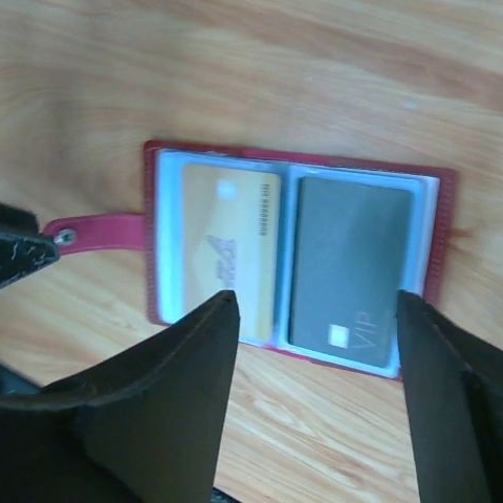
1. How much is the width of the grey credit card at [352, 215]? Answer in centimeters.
5.1
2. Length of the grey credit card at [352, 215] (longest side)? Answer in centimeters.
8.5
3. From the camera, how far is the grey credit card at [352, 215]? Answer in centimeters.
20.3
